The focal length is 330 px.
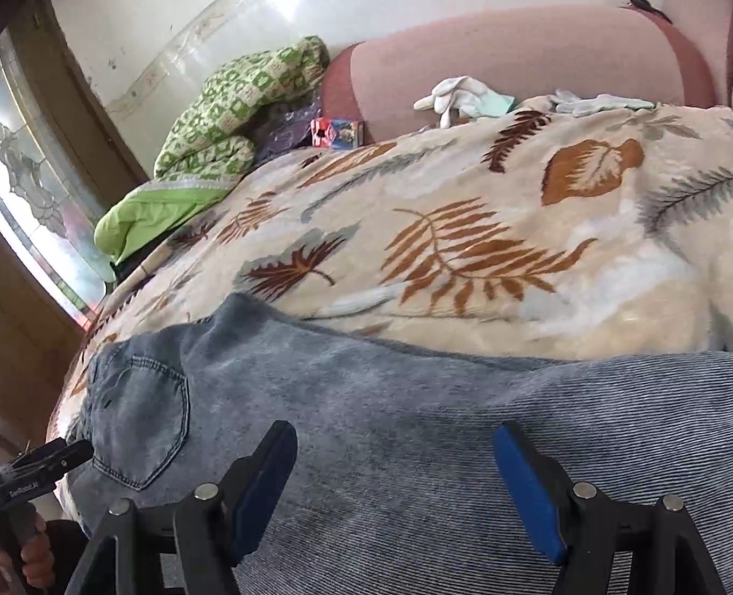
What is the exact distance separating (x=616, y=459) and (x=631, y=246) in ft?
0.399

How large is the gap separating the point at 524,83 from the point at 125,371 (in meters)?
0.676

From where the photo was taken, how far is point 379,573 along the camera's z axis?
0.311ft

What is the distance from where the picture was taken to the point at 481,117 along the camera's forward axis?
0.465 metres

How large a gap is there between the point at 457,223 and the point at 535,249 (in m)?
0.076

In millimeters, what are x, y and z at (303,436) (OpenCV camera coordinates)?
(-33, 69, 155)

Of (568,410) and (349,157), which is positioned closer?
(568,410)

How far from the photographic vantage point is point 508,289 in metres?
0.186

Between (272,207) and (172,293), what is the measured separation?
199mm

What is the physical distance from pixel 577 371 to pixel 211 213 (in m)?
0.677

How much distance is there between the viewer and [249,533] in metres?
0.062

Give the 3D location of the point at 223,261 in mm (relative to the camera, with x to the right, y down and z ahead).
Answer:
(-192, -52, 415)

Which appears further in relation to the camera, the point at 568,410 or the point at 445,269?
the point at 445,269

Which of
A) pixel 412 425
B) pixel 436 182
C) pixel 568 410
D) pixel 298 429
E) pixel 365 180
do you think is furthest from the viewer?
pixel 365 180

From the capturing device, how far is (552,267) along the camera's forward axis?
0.624ft

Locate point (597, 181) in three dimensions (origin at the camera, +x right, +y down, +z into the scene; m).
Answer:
(0.207, -0.114, 0.237)

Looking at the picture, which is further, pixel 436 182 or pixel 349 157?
pixel 349 157

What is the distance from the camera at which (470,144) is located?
36.8 centimetres

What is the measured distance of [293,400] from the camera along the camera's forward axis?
172 mm

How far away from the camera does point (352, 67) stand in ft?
1.764

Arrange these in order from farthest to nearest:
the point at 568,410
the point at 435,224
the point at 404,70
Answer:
the point at 404,70 → the point at 435,224 → the point at 568,410

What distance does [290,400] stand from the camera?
0.173 metres

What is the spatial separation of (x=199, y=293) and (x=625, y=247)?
42.7cm
